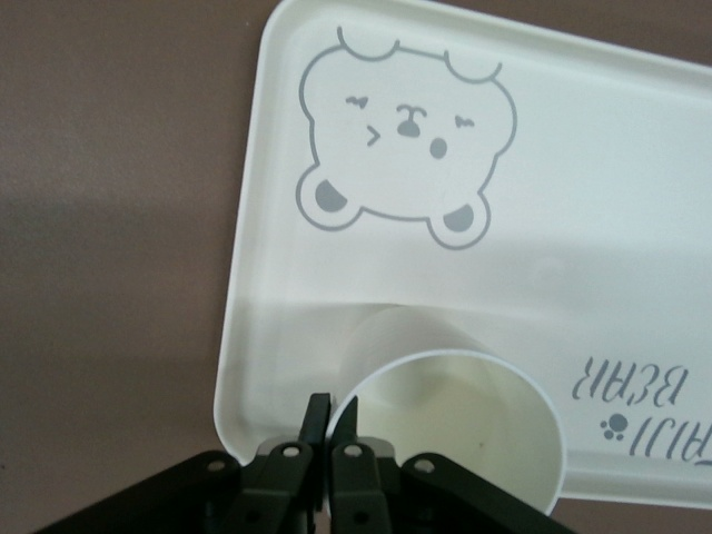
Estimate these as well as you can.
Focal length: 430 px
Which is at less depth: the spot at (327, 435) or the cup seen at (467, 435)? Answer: the spot at (327, 435)
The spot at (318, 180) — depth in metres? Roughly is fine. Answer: approximately 0.20 meters
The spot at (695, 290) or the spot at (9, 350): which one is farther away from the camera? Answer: the spot at (695, 290)
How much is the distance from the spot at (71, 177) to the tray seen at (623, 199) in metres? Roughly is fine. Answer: approximately 0.26 meters
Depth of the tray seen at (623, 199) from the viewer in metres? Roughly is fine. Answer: approximately 0.22 meters
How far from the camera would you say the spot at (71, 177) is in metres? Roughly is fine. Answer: approximately 0.19 meters
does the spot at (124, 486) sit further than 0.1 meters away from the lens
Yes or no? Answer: yes
